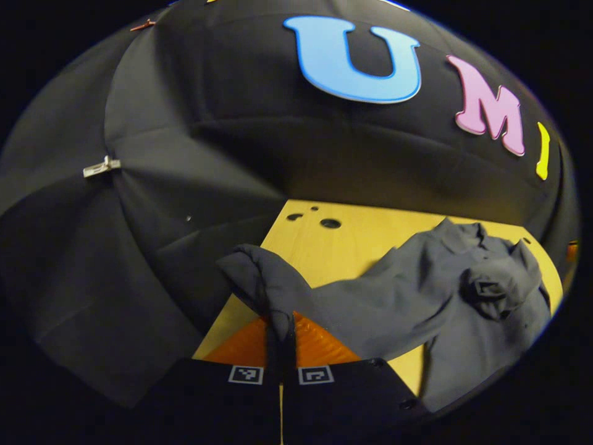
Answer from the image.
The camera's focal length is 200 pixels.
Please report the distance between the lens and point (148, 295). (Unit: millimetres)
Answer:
415
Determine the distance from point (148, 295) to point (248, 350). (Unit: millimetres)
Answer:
546
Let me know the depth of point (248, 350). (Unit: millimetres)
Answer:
81
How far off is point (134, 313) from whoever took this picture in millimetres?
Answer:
347
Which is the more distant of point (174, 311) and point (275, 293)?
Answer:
point (174, 311)
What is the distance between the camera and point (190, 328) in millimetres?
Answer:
542
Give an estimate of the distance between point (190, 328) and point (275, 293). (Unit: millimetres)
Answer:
660
